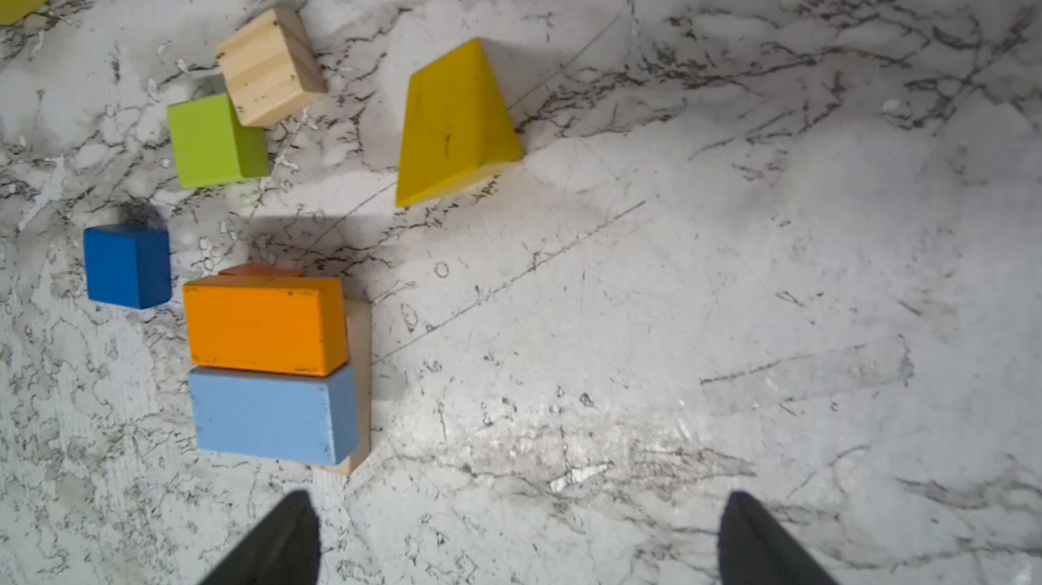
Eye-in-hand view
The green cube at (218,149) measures 3.4 cm across.
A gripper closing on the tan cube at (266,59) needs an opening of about 3.3 cm.
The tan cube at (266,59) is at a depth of 18.9 cm.
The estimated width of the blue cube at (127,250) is 3.3 cm.
